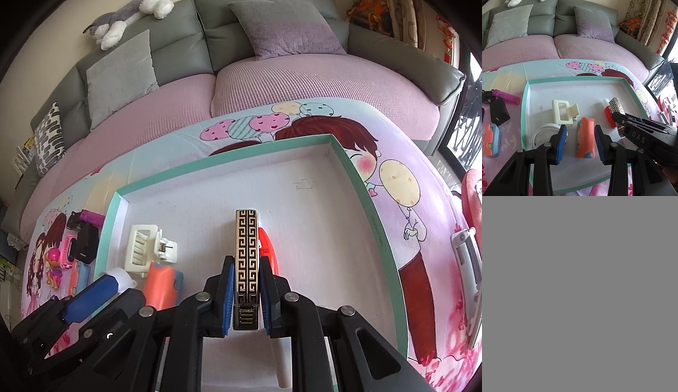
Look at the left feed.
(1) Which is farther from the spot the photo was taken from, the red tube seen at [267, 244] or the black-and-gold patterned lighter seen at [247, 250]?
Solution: The red tube.
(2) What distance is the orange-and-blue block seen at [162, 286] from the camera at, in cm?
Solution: 12.2 cm.
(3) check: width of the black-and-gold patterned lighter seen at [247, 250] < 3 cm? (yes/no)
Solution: Yes.
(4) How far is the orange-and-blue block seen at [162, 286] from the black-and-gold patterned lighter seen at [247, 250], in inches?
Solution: 2.8 in.
